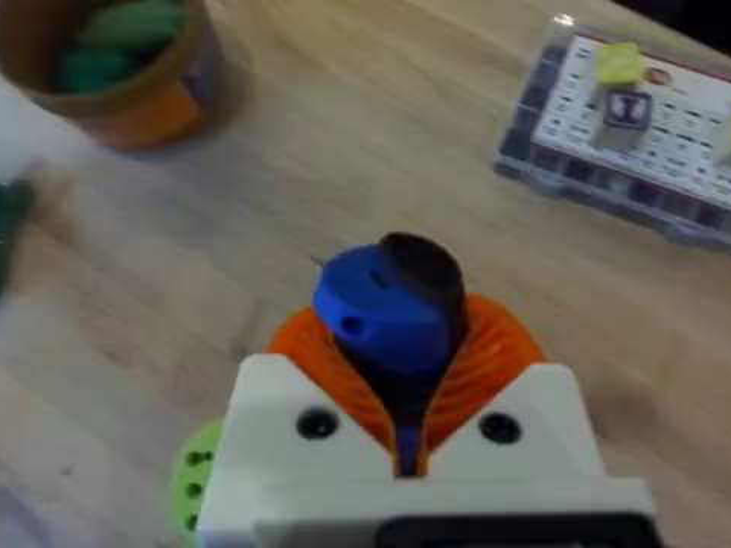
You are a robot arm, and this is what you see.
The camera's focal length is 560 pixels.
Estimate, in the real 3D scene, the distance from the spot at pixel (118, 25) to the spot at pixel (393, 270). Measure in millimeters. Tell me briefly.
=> roughly 347 mm
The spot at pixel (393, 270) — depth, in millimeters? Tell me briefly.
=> 167 mm, roughly.
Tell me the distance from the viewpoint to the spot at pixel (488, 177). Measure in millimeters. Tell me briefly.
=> Estimated at 417 mm.
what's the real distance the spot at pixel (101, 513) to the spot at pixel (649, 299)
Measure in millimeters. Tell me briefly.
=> They're about 400 mm apart.
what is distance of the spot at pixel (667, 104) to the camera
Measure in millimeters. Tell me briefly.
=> Its depth is about 379 mm.
